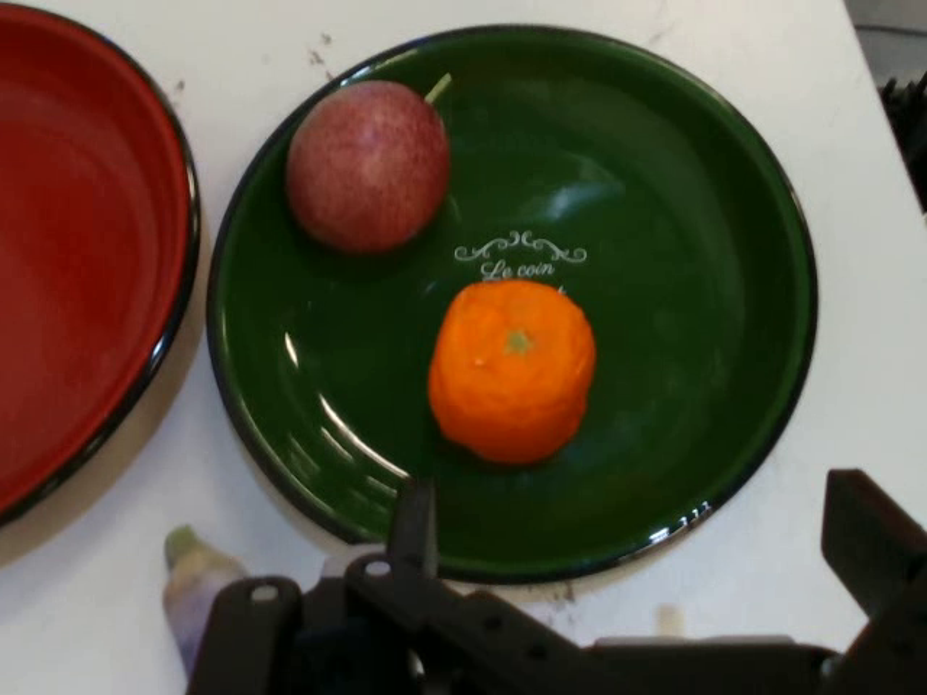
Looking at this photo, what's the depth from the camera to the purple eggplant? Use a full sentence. The z-distance from the camera to the purple eggplant is 0.308 m.
